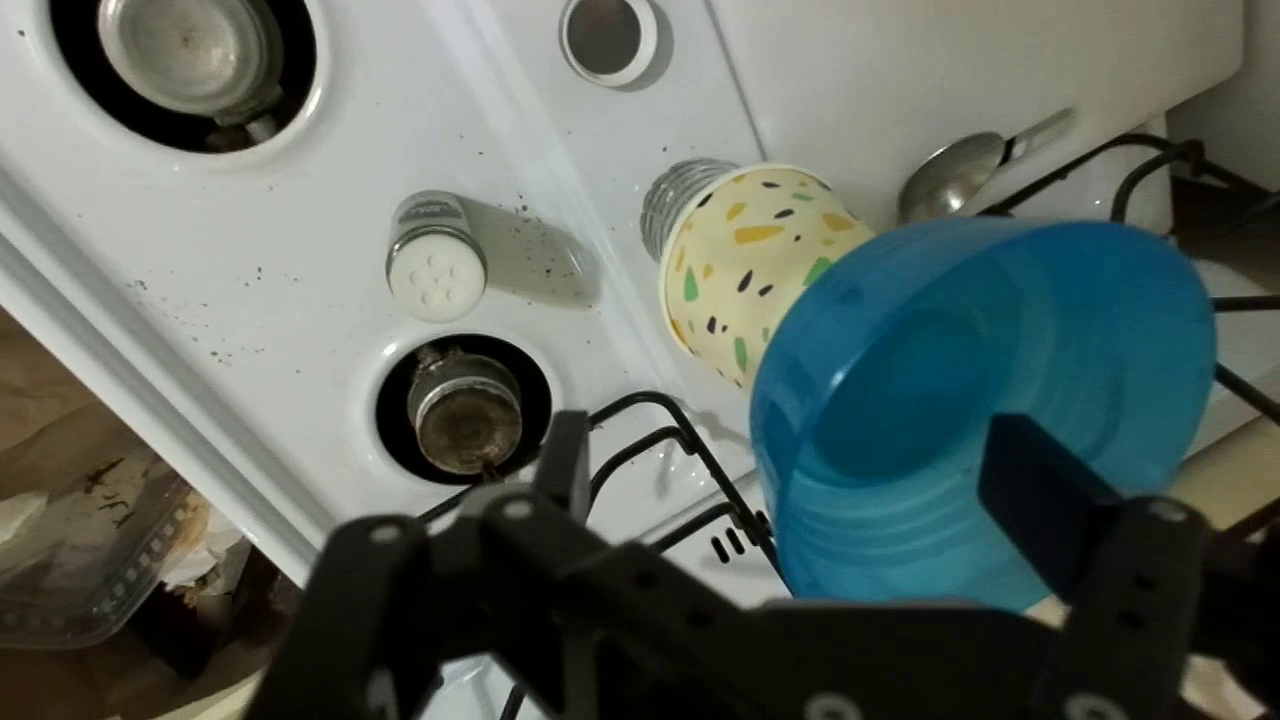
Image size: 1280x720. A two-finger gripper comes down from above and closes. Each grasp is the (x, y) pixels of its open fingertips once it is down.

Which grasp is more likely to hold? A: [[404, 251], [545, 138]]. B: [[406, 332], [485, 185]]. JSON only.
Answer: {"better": "B", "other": "finger_hits_object"}

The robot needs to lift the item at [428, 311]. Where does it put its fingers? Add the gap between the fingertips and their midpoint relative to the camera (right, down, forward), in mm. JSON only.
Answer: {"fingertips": [[362, 262], [503, 253]], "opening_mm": 62, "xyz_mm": [-96, -48, 333]}

